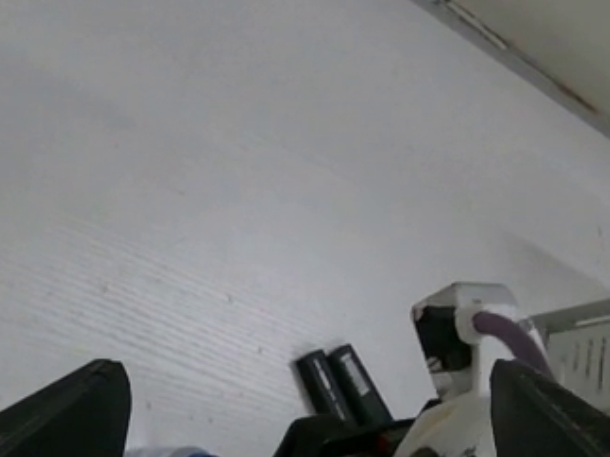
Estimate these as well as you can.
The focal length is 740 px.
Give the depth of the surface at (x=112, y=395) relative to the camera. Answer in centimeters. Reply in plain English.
13.8 cm.
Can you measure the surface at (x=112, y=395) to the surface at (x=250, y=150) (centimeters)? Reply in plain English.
Roughly 43.5 cm.
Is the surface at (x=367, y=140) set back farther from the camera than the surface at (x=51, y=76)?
Yes.
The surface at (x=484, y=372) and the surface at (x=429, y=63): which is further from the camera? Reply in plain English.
Looks like the surface at (x=429, y=63).
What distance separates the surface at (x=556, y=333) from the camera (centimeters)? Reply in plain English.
Estimated at 64.0 cm.
